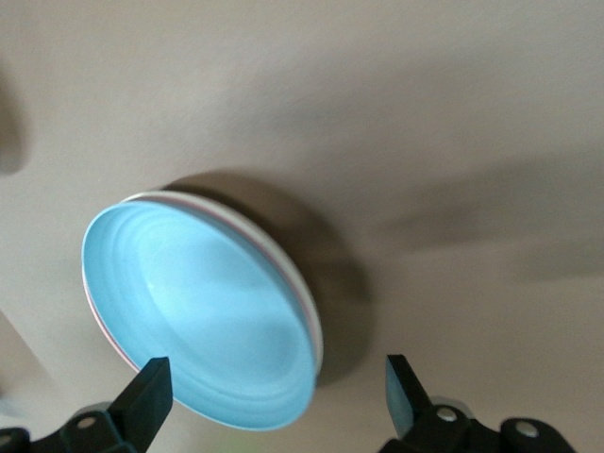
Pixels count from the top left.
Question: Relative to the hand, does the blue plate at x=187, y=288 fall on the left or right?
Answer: left

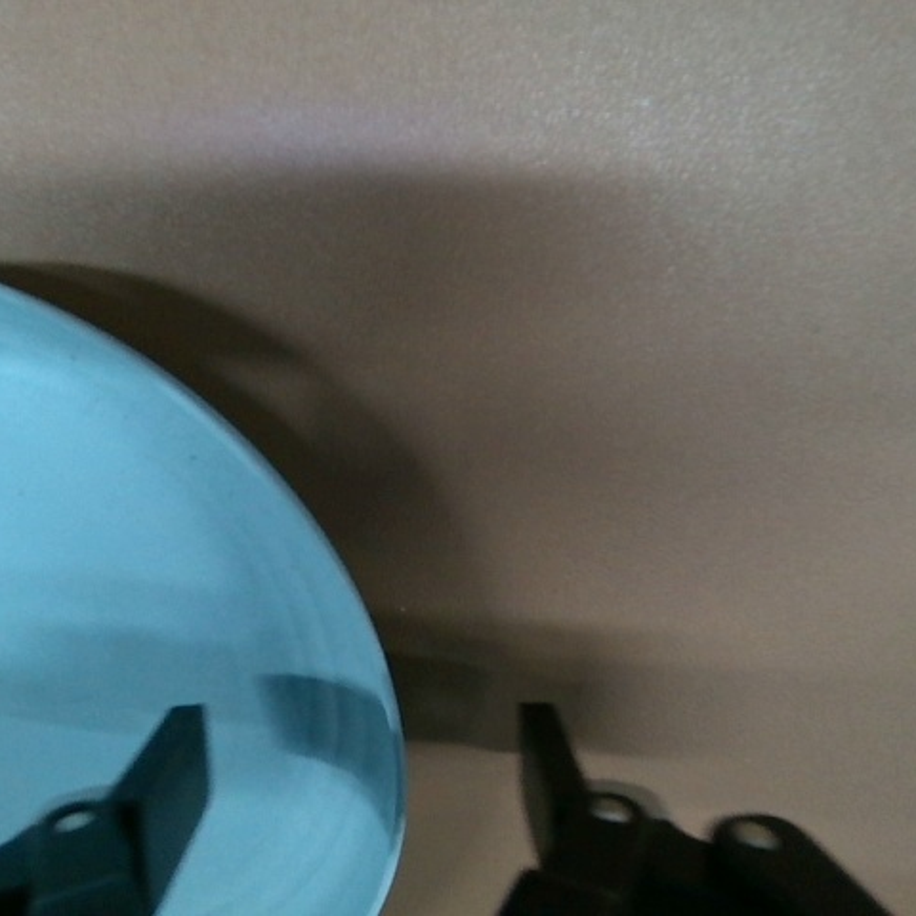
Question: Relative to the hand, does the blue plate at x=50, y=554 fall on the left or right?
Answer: left

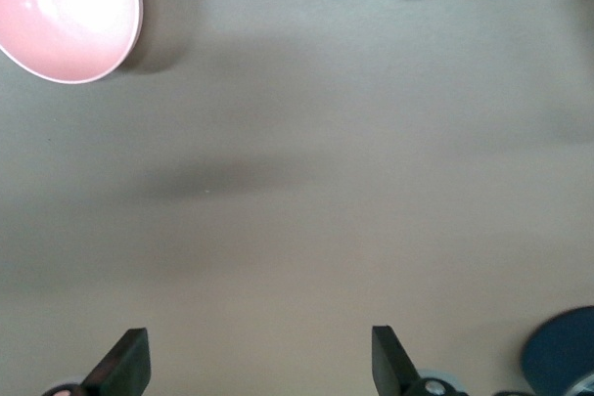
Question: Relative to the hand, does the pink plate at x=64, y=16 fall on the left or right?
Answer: left

